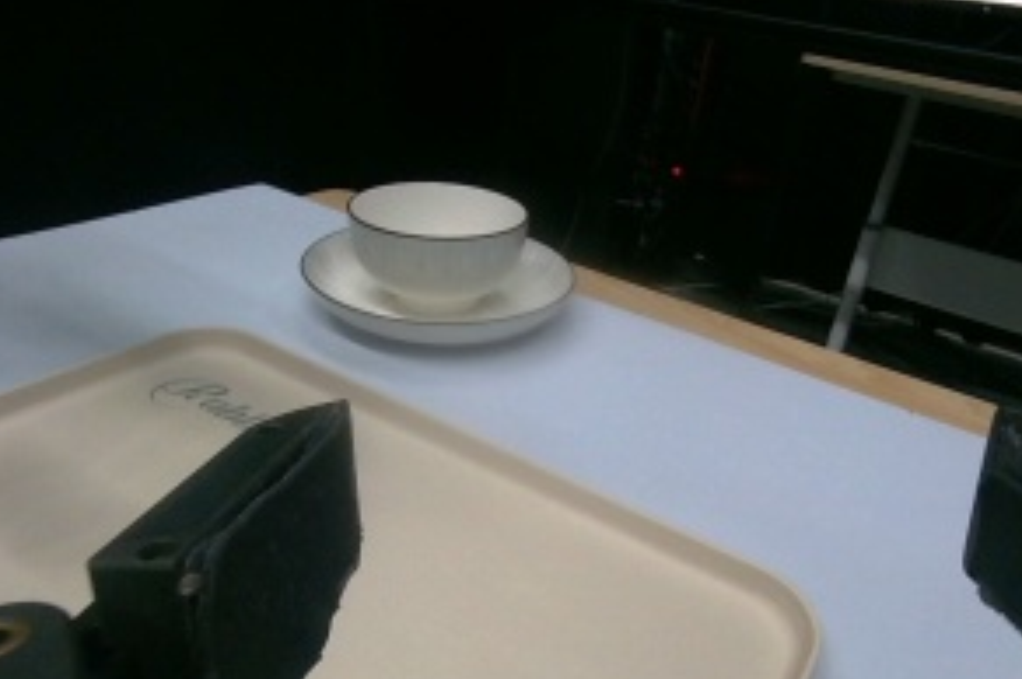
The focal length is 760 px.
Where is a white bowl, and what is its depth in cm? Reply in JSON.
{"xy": [425, 253], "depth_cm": 44.5}
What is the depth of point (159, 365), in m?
0.417
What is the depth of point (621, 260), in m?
2.055
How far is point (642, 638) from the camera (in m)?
0.294
